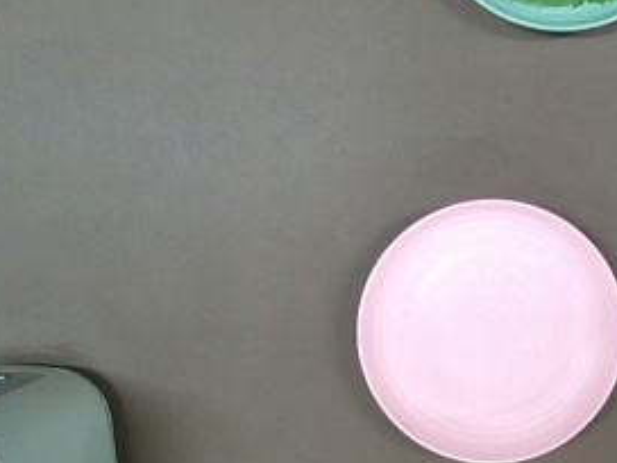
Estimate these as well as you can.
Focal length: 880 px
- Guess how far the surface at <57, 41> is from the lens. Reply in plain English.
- In camera coordinates, the surface at <57, 41> has a depth of 28.0 inches.
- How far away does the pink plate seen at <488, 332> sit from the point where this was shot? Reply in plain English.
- The pink plate seen at <488, 332> appears at a camera distance of 26.0 inches.
